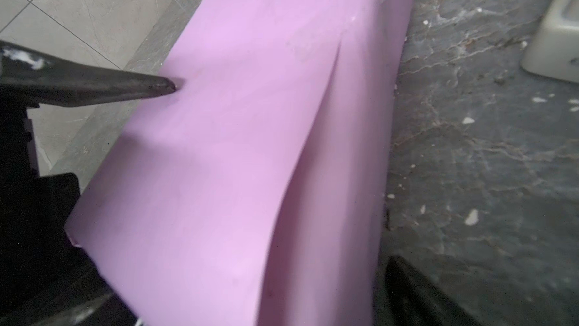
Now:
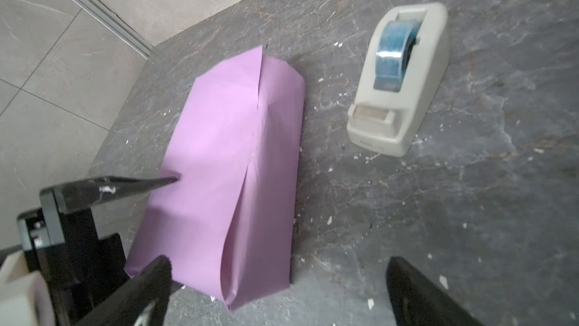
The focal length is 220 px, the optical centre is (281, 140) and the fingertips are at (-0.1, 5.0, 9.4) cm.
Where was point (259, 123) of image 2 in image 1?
out of view
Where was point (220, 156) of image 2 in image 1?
[265, 41]
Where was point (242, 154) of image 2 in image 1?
[320, 24]
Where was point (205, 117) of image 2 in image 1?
out of view
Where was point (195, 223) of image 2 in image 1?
[189, 157]
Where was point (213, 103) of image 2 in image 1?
out of view
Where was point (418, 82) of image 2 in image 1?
out of view
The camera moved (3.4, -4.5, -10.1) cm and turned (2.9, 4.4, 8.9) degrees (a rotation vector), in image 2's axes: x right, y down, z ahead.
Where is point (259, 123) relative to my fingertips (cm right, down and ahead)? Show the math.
Match in image 1: out of view, so can't triangulate
Estimated depth ~ 18.5 cm
Right of the camera = (x - centre x) * depth / focal length = (259 - 281) * 18.5 / 220 = -1.9 cm
Down from the camera = (y - centre y) * depth / focal length = (123 - 140) * 18.5 / 220 = -1.4 cm
Offset = (right, down, depth) - fingertips = (-1.9, -1.4, 18.5) - (-0.1, 5.0, 9.4) = (-1.8, -6.4, 9.1) cm
Is that point where the fingertips would close? no
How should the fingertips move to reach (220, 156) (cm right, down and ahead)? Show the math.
Match in image 1: (265, 41)
Lens distortion: small
Without the rotation = (265, 41) rotated by (-2.9, -4.4, -8.9) degrees = (234, 58)
Disparity in y = 58 - 156 = -98 px
Pixels from centre = 58 - 140 = -82 px
Depth = (focal length * move down - pixels from centre * move ahead) / disparity = (220 * (-4.5) - (-82) * (-10.1)) / (-98) = (-990 - 828.2) / (-98) = -1818.2 / (-98) = 18.6 cm
Right of the camera = (x - centre x) * depth / focal length = (220 - 281) * 18.6 / 220 = -5.2 cm
Down from the camera = (y - centre y) * depth / focal length = (156 - 140) * 18.6 / 220 = 1.4 cm
Offset = (right, down, depth) - fingertips = (-5.2, 1.4, 18.6) - (-0.1, 5.0, 9.4) = (-5.1, -3.6, 9.2) cm
Is that point where the fingertips would close? no
